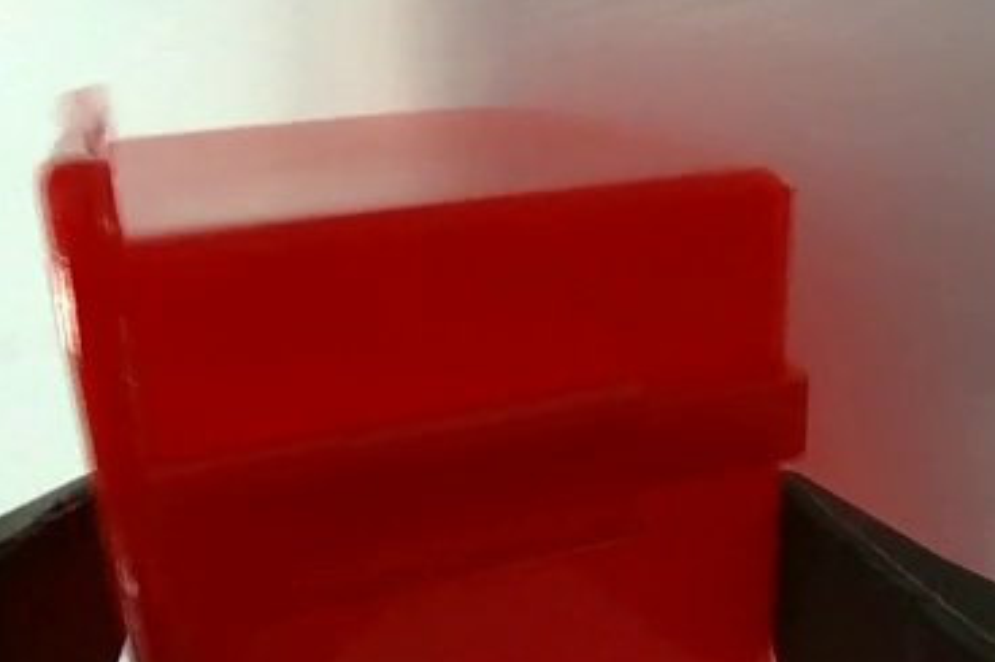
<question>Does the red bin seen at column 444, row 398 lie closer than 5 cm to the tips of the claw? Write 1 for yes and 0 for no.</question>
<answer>1</answer>
